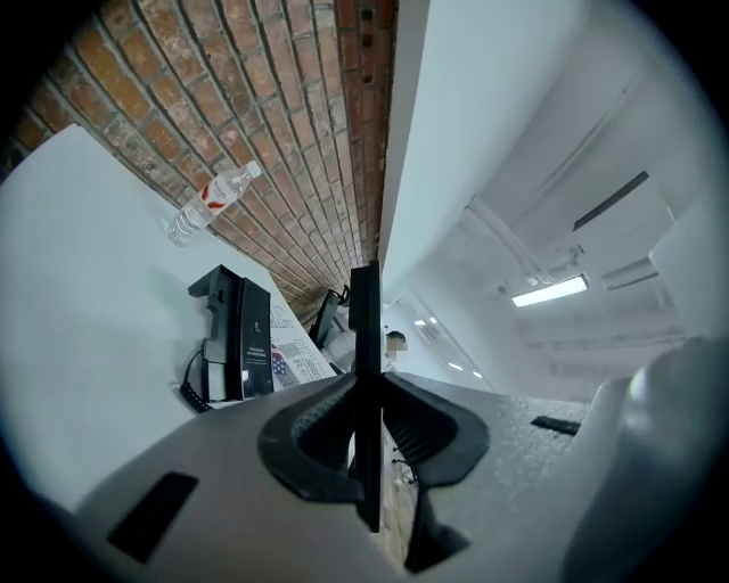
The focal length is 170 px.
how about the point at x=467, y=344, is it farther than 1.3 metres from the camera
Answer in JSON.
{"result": true}

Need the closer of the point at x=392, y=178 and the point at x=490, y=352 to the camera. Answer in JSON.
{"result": "point at x=392, y=178"}

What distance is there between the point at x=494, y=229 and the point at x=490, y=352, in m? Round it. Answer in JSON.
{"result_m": 2.5}

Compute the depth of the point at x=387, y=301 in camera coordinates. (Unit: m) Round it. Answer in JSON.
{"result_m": 3.6}

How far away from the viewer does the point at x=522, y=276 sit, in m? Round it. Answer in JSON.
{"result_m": 2.0}

